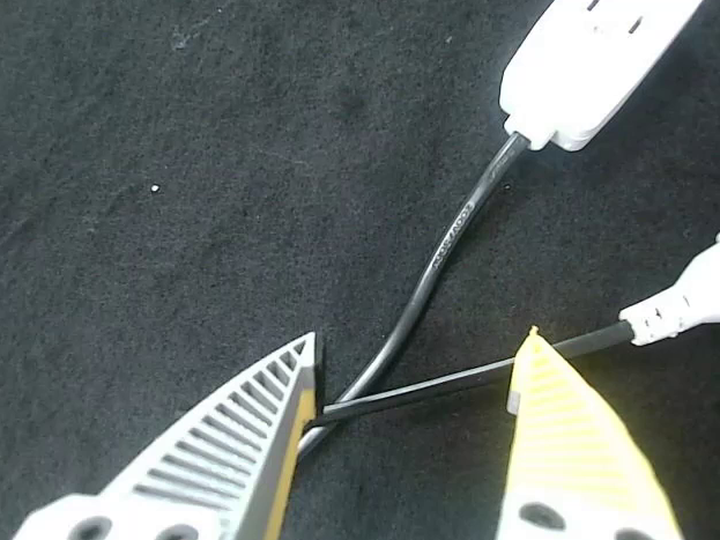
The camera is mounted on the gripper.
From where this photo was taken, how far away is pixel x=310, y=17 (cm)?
Approx. 16.7 cm.
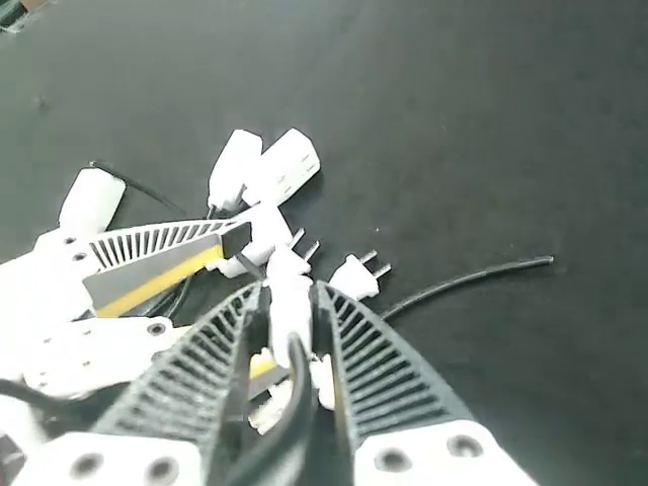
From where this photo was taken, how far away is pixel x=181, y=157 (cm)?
Approx. 36.4 cm.
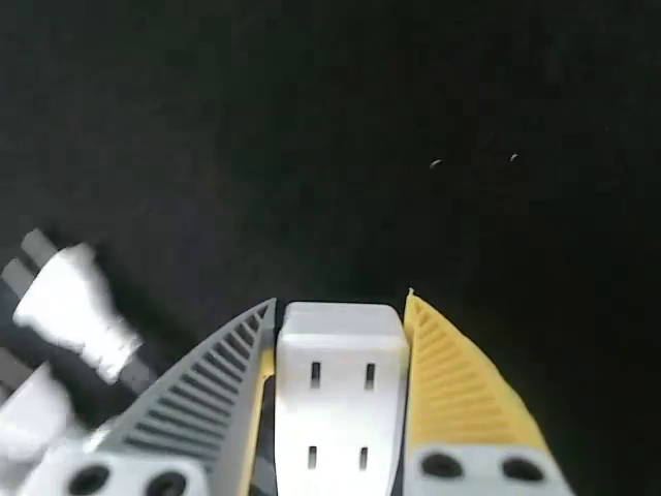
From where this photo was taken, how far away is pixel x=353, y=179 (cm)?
Approx. 14.5 cm.
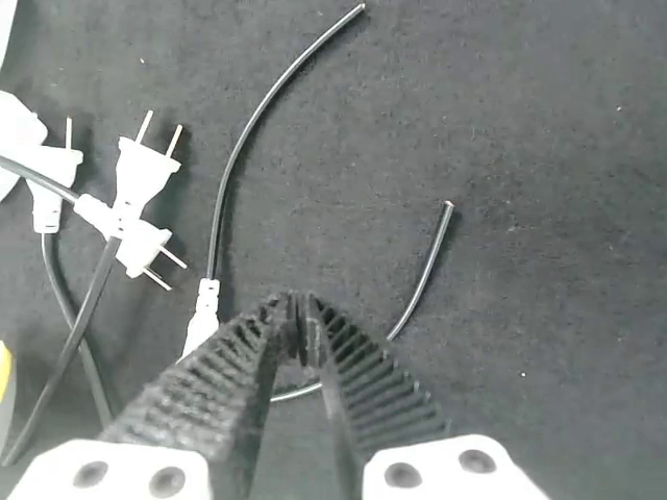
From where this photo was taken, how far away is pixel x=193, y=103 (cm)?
Approx. 20.2 cm.
